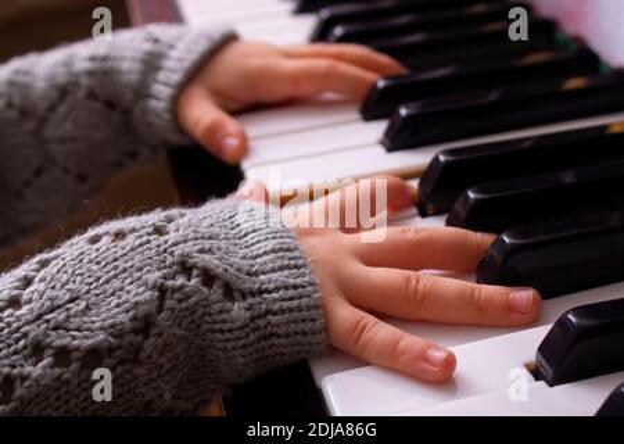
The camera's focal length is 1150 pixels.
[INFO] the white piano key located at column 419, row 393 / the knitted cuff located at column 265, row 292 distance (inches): 2
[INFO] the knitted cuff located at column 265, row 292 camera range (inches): 12
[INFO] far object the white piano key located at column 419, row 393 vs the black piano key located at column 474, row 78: black piano key
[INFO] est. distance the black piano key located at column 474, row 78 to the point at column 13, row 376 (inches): 7
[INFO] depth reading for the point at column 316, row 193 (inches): 14
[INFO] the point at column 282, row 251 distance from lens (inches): 12
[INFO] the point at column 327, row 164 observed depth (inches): 14
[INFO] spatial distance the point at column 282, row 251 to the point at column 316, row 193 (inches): 2
